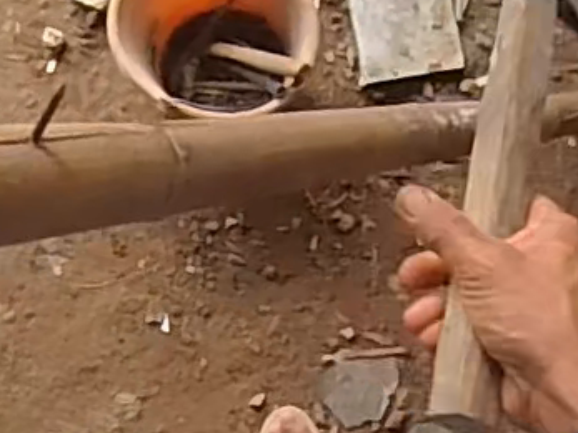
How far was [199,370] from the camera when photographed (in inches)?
54.09

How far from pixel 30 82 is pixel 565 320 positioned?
1.173 metres

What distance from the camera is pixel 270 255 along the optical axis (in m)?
1.391

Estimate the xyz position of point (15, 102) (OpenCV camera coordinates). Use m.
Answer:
(-0.428, -0.178, 1.446)

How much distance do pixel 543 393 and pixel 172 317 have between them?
0.999 m

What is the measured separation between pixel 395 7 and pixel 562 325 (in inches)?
41.95

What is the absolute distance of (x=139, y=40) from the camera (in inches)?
54.43

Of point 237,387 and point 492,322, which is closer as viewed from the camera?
point 492,322

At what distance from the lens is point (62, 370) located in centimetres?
137.2

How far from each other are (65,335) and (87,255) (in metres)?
0.124

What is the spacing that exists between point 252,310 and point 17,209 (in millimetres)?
1038

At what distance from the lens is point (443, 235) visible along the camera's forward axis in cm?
47.2

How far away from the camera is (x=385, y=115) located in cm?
69.1

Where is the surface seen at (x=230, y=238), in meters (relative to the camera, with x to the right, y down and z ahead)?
(-0.088, 0.034, 1.393)

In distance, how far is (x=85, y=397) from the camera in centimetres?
136.5

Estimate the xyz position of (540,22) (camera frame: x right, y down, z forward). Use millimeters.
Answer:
(146, -113, 560)

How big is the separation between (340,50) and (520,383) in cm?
106.0

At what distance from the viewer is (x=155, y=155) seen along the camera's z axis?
426 millimetres

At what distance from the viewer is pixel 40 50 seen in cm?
145.1

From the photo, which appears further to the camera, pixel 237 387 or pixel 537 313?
pixel 237 387
